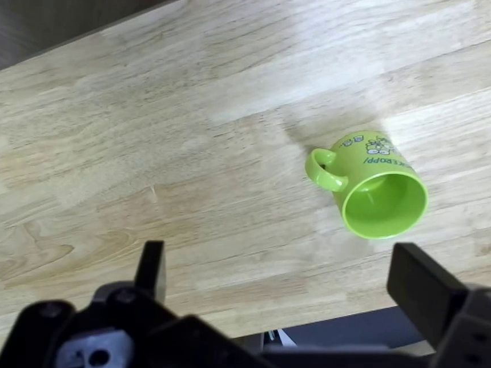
| the mug span across | 8.0cm |
| the mug length estimate | 12.3cm |
| the mug camera range | 42.3cm |
